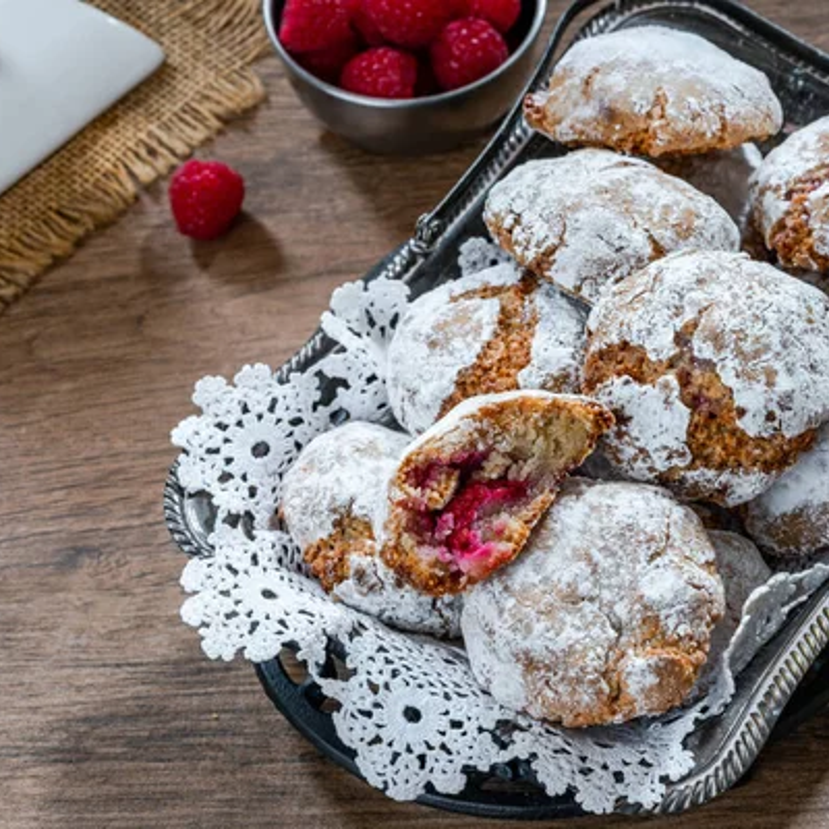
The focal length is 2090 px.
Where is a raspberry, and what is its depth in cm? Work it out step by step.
Location: (206, 197)
Opposite edges: (191, 237), (218, 162)
Apparent span = √((218 − 191)² + (237 − 162)²) = 80 px
Actual span ≈ 2.5 cm
Distance from the camera = focal length × actual span / apparent span = 2090 × 2.5 / 80 = 65.3 cm
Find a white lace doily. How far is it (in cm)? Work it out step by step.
Location: (390, 666)
Opposite edges: (185, 423), (664, 790)
Apparent span = √((664 − 185)² + (790 − 423)²) = 603 px
Actual span ≈ 14.6 cm
Distance from the camera = focal length × actual span / apparent span = 2090 × 14.6 / 603 = 50.6 cm
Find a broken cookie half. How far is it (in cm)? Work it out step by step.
Location: (483, 483)
Opposite edges: (394, 570), (579, 396)
Apparent span = √((579 − 394)² + (570 − 396)²) = 254 px
Actual span ≈ 5.9 cm
Distance from the camera = focal length × actual span / apparent span = 2090 × 5.9 / 254 = 48.5 cm
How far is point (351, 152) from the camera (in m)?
0.68
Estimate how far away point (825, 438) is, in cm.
50.9
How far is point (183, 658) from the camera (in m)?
0.58
